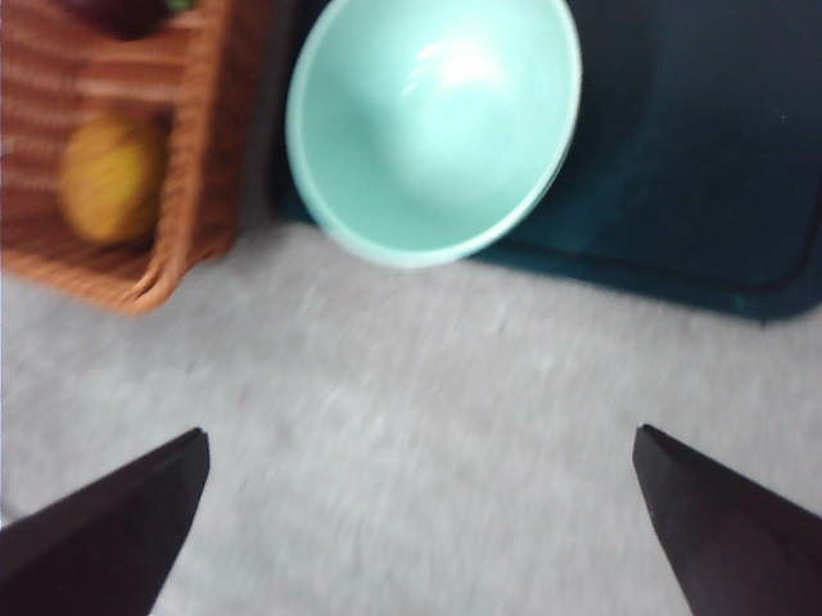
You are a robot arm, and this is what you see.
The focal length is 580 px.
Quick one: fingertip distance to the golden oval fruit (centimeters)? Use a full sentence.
The separation between the fingertips and the golden oval fruit measures 26.4 cm.

